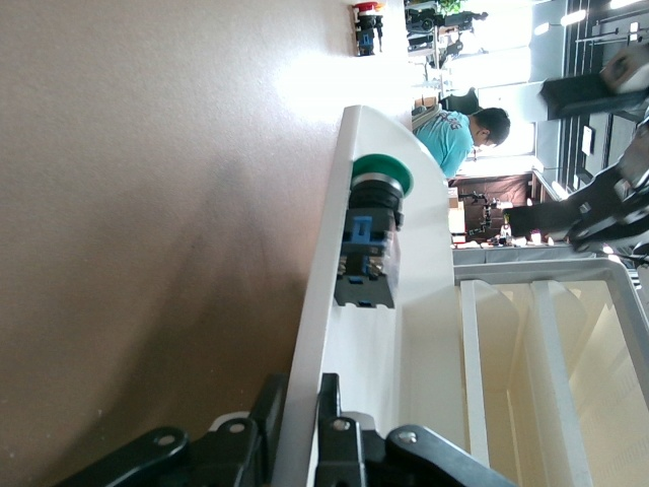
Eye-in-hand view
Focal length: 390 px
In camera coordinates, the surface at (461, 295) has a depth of 38.2 centimeters.
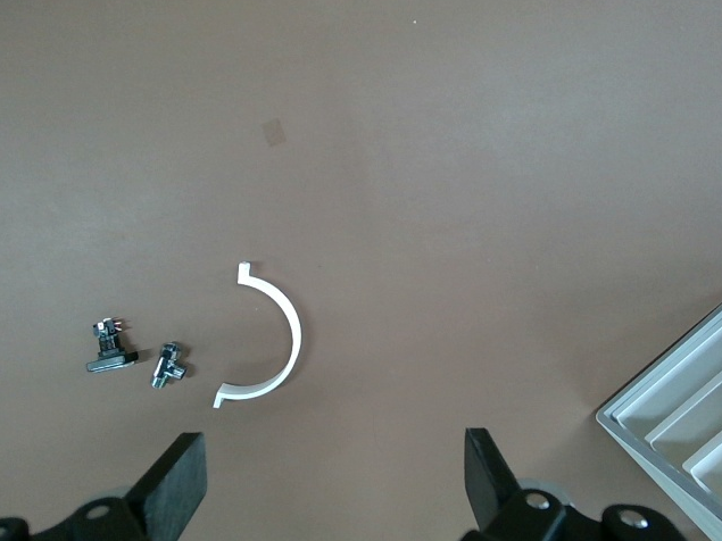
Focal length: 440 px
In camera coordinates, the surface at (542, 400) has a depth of 59.4 centimeters.
